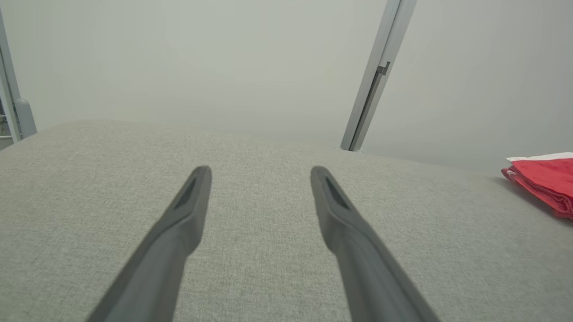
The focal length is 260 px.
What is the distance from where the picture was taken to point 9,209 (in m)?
0.22

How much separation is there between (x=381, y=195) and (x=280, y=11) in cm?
50.6

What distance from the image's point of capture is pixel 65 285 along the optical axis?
0.18 meters

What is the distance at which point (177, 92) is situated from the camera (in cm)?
71.1

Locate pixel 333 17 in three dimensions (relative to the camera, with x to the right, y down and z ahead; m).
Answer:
(0.114, -0.350, 0.632)

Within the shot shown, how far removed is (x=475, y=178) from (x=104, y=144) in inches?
24.37

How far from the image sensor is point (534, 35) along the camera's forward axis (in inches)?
26.01

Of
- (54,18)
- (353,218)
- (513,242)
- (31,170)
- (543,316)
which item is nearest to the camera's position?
(353,218)

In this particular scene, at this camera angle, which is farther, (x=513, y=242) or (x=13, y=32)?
(x=13, y=32)

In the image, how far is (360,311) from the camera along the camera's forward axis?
0.06 metres

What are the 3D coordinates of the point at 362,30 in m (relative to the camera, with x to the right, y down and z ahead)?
(0.186, -0.323, 0.648)

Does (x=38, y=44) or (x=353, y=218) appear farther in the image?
(x=38, y=44)

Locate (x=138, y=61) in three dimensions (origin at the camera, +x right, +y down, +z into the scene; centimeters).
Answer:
(-39.9, -27.0, 66.7)

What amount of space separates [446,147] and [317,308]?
2.553 feet

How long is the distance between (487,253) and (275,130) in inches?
22.60

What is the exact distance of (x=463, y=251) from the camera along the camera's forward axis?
287mm

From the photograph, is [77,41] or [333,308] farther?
[77,41]

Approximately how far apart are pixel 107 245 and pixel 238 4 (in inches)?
23.74

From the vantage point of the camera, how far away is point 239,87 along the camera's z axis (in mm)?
709

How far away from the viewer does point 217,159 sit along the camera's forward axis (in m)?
0.37

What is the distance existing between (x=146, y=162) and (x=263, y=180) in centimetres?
15.4

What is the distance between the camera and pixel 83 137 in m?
0.37

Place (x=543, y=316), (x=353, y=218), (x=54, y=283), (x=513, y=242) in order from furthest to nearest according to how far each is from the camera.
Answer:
(x=513, y=242), (x=543, y=316), (x=54, y=283), (x=353, y=218)
